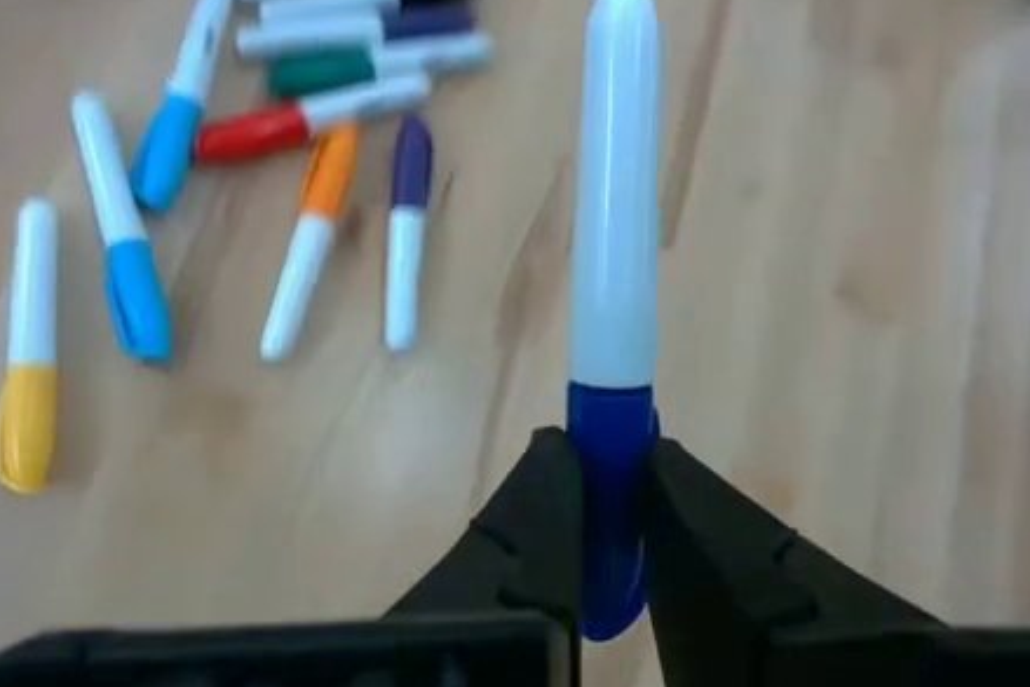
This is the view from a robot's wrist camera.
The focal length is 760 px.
Before I do anything, I need to know how wide the blue cap at pixel <134, 291> is. Give it in millimeters.
Roughly 18 mm.

length the blue cap at pixel <134, 291> please
Give it in millimeters.
39 mm, roughly.

distance from camera to the blue cap at pixel <134, 291>, in millimeters?
It's roughly 233 mm from the lens.

